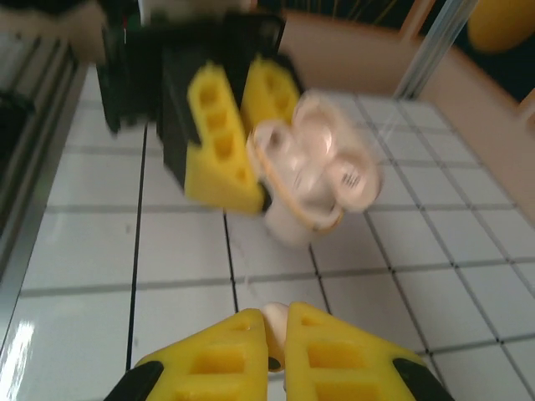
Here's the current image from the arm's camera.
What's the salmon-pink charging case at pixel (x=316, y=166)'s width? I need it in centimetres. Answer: I'd say 4.2 cm.
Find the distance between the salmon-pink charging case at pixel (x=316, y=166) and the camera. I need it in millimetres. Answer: About 129 mm from the camera.
